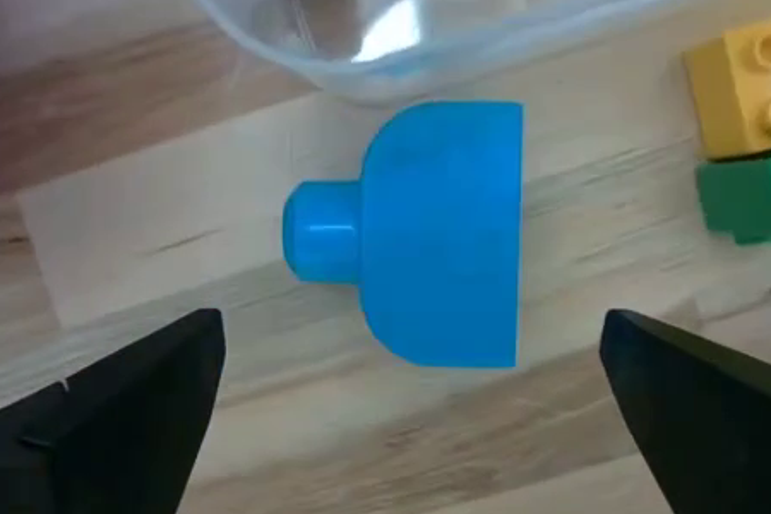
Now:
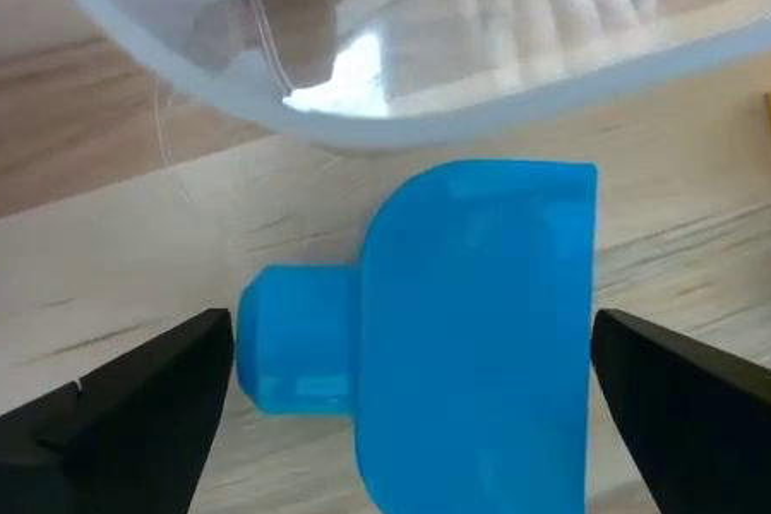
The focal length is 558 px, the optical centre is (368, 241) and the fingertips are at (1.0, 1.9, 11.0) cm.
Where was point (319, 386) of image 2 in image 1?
[336, 262]
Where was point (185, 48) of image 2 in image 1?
[245, 33]
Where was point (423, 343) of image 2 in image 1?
[403, 225]
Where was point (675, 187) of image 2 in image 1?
[614, 127]
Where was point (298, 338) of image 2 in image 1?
[322, 223]
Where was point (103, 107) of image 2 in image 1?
[185, 79]
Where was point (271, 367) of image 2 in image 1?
[305, 249]
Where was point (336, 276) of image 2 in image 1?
[347, 188]
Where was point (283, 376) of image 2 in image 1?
[313, 255]
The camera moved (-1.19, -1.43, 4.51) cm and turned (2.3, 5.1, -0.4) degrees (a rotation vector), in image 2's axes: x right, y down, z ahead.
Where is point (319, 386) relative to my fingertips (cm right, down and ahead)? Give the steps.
Same point in image 1: (336, 262)
Lens distortion: small
Without the rotation = (336, 262) rotated by (-2.3, -5.1, 0.4) degrees = (285, 284)
Parallax in y = 284 − 386 = -102 px
Pixels from centre = 284 − 241 = 43 px
Depth = (focal length × move down − pixels from centre × move ahead) / parallax = (558 × (-1.43) − 43 × 4.51) / (-102) = (-797.94 − 193.93) / (-102) = -991.87 / (-102) = 9.7 cm
Right of the camera = (x − centre x) × depth / focal length = (319 − 368) × 9.7 / 558 = -0.9 cm
Down from the camera = (y − centre y) × depth / focal length = (386 − 241) × 9.7 / 558 = 2.5 cm
Offset = (right, down, depth) − fingertips = (-0.9, 2.5, 9.7) − (1.0, 1.9, 11.0) = (-1.9, 0.6, -1.3) cm
Is that point where the fingertips would close? yes
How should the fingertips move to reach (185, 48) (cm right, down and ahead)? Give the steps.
Same point in image 1: (245, 33)
Lens distortion: small
Without the rotation = (245, 33) rotated by (-2.3, -5.1, 0.4) degrees = (195, 53)
Parallax in x = 195 − 185 = 10 px
Pixels from centre = 195 − 368 = -173 px
Depth = (focal length × move right − pixels from centre × move ahead) / parallax = (558 × (-1.19) − (-173) × 4.51) / 10 = (-664.02 − (-780.23)) / 10 = 116.21 / 10 = 11.6 cm
Right of the camera = (x − centre x) × depth / focal length = (185 − 368) × 11.6 / 558 = -3.8 cm
Down from the camera = (y − centre y) × depth / focal length = (48 − 241) × 11.6 / 558 = -4.0 cm
Offset = (right, down, depth) − fingertips = (-3.8, -4.0, 11.6) − (1.0, 1.9, 11.0) = (-4.8, -5.9, 0.6) cm
Is that point where the fingertips would close? no
